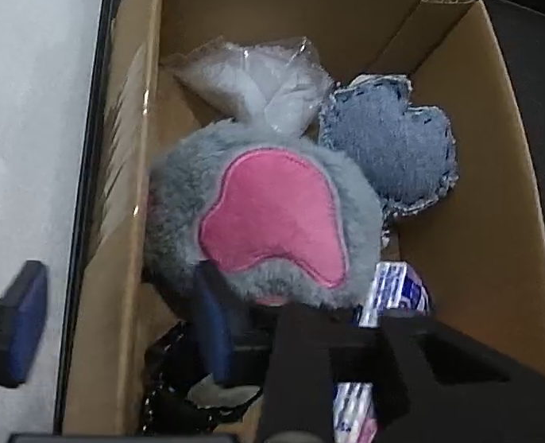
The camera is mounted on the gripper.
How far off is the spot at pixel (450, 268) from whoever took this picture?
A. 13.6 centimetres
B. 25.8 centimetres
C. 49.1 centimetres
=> B. 25.8 centimetres
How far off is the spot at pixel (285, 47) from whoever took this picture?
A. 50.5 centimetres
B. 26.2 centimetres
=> B. 26.2 centimetres
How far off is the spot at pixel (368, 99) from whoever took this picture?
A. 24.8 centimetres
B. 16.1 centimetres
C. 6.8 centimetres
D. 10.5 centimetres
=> A. 24.8 centimetres
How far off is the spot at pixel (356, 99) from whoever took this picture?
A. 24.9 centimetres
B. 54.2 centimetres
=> A. 24.9 centimetres
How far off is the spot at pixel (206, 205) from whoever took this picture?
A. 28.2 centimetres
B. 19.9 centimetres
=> B. 19.9 centimetres
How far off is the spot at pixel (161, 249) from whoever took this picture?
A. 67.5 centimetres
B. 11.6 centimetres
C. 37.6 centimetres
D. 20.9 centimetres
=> D. 20.9 centimetres
